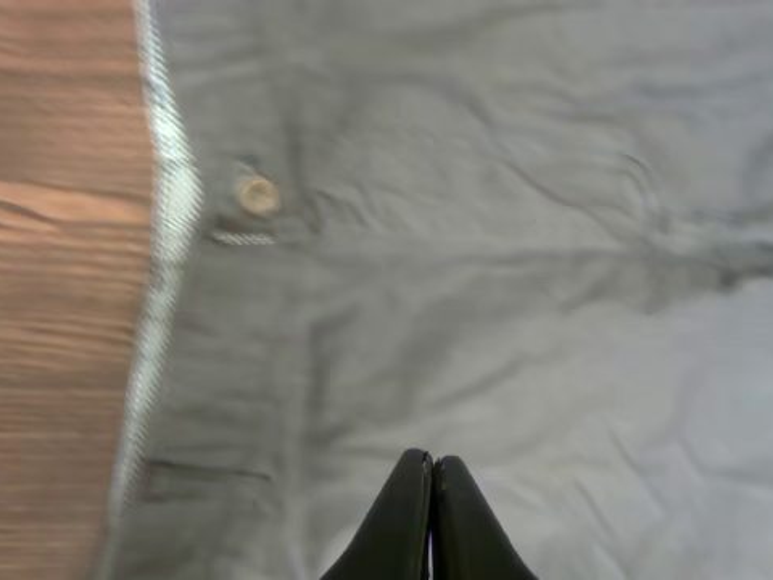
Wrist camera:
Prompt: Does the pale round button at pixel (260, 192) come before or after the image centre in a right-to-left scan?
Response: after

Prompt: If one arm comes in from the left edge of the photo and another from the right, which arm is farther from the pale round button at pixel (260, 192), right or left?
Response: right

